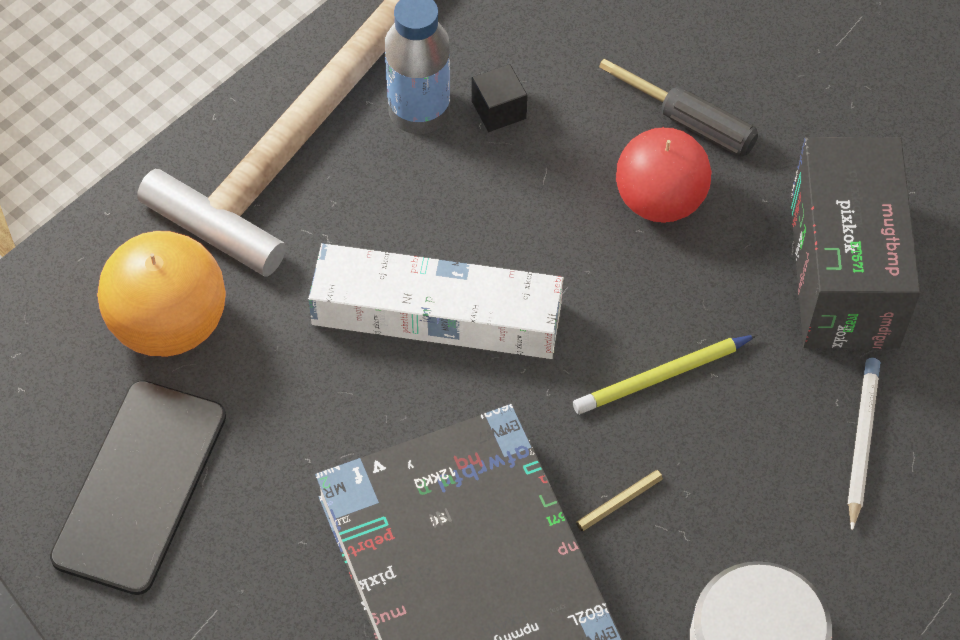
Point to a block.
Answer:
[499,98]

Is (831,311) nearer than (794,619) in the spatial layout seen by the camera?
No

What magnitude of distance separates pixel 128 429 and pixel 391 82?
309 mm

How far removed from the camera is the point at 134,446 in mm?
1332

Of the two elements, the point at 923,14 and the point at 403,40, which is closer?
the point at 403,40

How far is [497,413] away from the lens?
1316 mm

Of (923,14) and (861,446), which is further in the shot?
(923,14)

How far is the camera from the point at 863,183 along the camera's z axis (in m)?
1.360

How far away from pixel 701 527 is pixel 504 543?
0.136 meters

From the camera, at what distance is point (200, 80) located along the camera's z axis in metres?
2.638

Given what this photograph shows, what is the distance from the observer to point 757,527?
131.4 cm

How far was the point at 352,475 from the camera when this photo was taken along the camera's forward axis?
4.243ft

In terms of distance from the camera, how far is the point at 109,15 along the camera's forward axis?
2.691m

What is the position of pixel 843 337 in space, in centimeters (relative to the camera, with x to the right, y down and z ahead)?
(24.5, 1.2, 136.8)

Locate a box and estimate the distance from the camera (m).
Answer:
(436,301), 1.357 m

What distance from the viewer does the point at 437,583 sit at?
125.6cm

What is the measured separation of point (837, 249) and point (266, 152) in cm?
40.4

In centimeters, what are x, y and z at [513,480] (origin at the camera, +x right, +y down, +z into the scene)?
(2.1, 10.2, 129.2)

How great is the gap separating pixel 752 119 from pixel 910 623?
39.8cm
